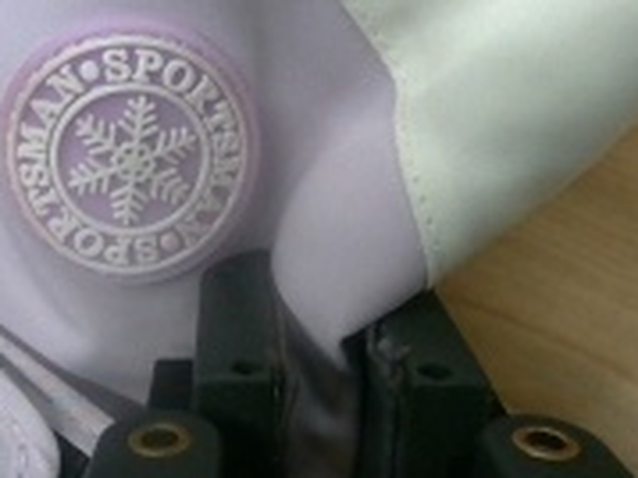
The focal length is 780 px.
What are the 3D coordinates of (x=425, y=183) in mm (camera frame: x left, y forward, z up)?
(-11, 86, 6)

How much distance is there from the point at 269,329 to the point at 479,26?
0.038 meters

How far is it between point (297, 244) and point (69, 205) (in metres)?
0.026

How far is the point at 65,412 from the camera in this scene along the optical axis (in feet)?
0.258

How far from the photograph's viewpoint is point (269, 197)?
8.9 centimetres

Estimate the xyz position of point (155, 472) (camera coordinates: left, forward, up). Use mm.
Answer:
(14, 62, -19)

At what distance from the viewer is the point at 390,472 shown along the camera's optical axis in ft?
0.260

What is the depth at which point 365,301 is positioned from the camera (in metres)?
0.090

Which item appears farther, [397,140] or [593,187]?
[593,187]

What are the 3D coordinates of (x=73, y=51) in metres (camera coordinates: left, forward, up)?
(0.025, 0.076, 0.019)

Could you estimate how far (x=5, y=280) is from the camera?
0.082 m

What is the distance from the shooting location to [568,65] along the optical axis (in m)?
0.084

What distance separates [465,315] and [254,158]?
0.080m

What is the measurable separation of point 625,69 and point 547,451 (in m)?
0.040

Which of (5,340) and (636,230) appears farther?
(636,230)

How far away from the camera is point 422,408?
7.6cm

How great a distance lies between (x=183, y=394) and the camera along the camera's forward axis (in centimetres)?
7.9

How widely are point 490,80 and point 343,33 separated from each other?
1.6 cm

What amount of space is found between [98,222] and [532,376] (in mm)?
93

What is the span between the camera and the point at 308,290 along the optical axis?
9.0cm

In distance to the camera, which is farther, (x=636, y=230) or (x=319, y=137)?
(x=636, y=230)
